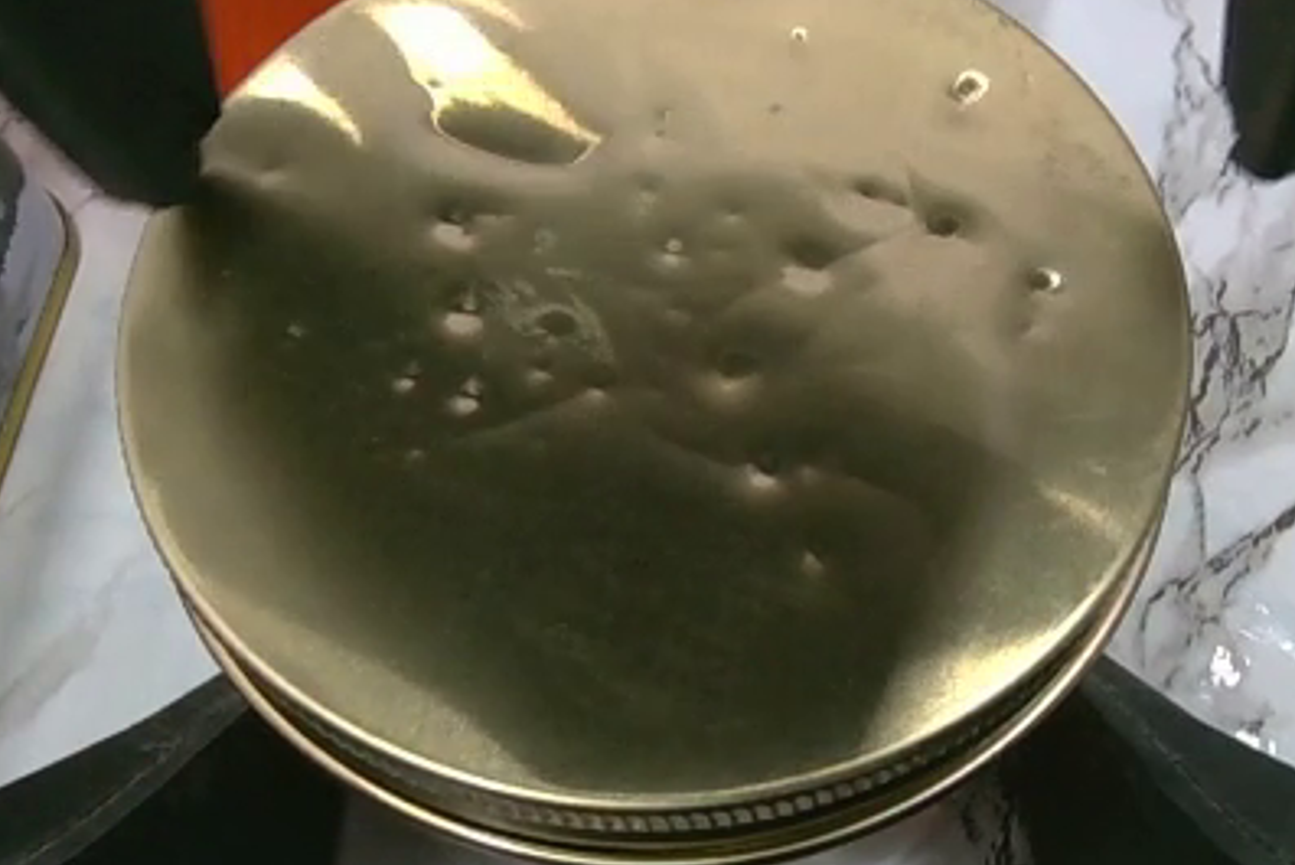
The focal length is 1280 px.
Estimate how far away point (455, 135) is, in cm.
10.1
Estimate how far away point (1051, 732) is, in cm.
13.1
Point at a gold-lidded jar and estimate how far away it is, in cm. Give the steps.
Location: (654, 344)
Edge pixels: (122, 391), (1185, 391)
Span in pixels = 1185 - 122 = 1063 px
Physical span ≈ 7.7 cm
Distance = focal length · physical span / span in pixels = 1280 · 7.7 / 1063 = 9.3 cm
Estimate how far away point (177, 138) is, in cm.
9.3
